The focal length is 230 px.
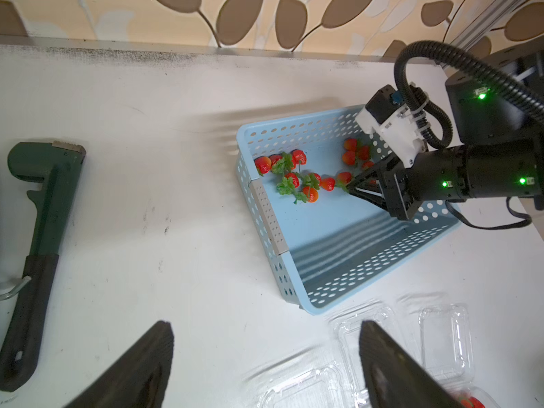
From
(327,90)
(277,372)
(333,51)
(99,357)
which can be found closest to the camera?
(99,357)

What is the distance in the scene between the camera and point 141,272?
0.845ft

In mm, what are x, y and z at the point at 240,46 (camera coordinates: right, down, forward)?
(-62, -286, 438)

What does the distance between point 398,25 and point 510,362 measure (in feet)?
2.167

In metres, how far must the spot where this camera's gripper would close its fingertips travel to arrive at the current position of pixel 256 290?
0.206

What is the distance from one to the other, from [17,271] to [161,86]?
27.5cm

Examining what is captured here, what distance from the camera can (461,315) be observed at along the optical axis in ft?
1.284

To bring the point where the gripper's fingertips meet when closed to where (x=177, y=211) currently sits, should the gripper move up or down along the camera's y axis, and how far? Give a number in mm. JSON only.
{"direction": "up", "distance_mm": 40}

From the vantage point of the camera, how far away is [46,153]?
24.3 cm

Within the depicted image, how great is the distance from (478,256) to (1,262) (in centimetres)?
70.8

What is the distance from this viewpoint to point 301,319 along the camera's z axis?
30.1 cm

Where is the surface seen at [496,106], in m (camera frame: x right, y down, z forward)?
(0.191, -0.078, 0.198)

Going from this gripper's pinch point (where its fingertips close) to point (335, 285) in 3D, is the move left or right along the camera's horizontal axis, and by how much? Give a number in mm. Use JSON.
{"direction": "right", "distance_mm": 80}

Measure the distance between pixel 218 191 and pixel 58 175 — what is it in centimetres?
17.6

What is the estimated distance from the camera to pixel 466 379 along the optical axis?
1.163ft

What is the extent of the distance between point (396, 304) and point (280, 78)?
0.416 m

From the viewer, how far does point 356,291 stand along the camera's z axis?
25.0 cm

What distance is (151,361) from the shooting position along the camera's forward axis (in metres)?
0.077

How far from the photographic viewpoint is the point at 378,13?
0.485 m

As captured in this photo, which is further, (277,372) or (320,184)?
(320,184)

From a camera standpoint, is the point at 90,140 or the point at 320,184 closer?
the point at 90,140

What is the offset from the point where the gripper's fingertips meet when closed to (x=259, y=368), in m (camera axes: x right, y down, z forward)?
(-0.013, 0.130, 0.171)

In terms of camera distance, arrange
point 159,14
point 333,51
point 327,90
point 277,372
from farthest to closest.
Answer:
point 333,51 > point 327,90 > point 159,14 > point 277,372

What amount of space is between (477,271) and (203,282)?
49.7 cm

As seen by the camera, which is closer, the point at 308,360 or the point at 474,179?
the point at 474,179

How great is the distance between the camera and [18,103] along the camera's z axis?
0.269 meters

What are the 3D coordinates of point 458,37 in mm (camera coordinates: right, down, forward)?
(512, -430, 636)
